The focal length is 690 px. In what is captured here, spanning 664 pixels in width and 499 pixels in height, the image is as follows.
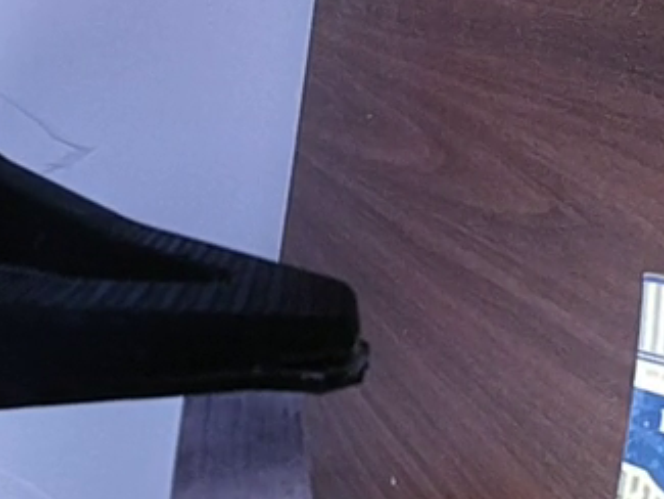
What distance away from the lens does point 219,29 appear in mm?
470

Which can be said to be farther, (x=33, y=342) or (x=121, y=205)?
(x=121, y=205)

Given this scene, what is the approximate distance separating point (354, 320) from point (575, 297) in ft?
0.645

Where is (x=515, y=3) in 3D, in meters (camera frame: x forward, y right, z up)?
(0.274, 0.079, 0.103)

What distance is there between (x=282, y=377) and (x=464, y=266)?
25.0cm

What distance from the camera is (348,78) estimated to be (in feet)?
1.357

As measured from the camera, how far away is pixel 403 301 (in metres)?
0.359

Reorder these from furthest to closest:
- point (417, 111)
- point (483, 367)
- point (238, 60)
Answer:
point (238, 60)
point (417, 111)
point (483, 367)

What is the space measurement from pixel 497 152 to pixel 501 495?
14.5 centimetres

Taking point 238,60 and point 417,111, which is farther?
point 238,60

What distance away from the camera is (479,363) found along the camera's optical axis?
11.86 inches

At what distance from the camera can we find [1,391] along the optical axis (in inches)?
2.31

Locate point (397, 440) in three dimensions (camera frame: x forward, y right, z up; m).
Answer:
(0.362, 0.036, -0.101)

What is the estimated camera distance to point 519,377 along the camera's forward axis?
27.5 centimetres

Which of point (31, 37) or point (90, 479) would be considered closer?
point (31, 37)

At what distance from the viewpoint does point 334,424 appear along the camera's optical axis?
0.429 metres

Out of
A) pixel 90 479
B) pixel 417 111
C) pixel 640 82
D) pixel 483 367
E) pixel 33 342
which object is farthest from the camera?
pixel 90 479

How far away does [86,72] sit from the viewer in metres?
0.457

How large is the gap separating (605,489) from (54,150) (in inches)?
16.49

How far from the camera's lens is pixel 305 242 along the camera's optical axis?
471 millimetres

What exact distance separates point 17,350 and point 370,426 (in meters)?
0.344

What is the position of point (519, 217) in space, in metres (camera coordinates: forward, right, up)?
(0.278, 0.077, 0.014)

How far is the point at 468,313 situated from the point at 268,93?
0.847 feet
